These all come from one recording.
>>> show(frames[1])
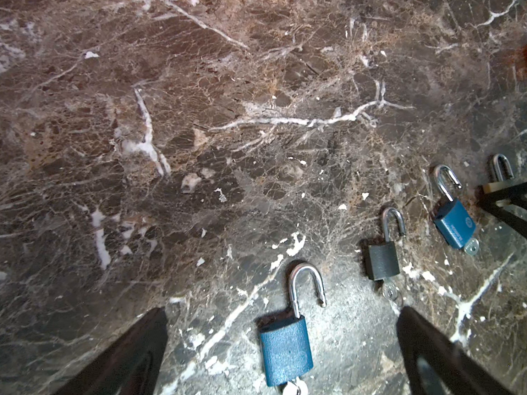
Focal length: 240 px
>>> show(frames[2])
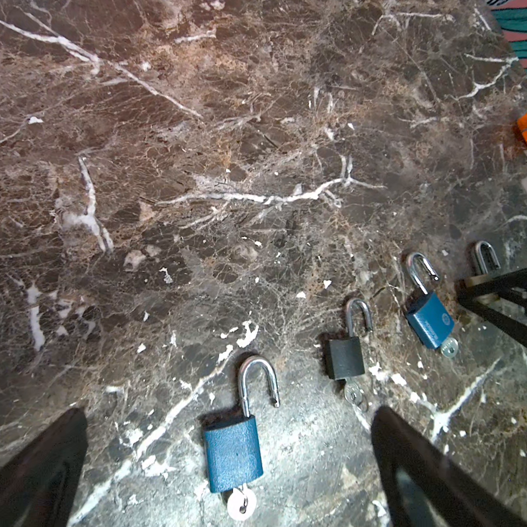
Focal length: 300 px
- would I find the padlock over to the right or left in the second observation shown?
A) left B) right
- B) right
